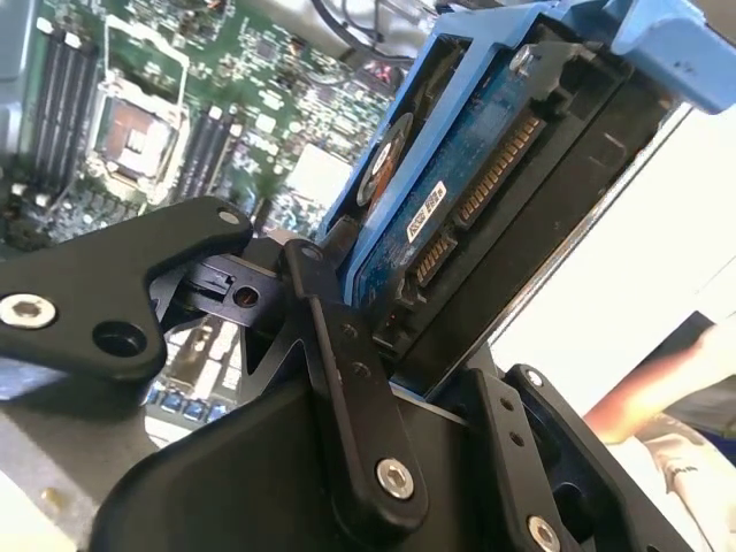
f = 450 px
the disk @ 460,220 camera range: 9.3 centimeters.
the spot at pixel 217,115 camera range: 39.0 centimeters.
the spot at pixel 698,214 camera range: 46.6 centimeters.
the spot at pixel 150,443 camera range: 6.2 centimeters.
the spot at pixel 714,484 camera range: 79.5 centimeters.
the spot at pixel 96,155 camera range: 40.7 centimeters.
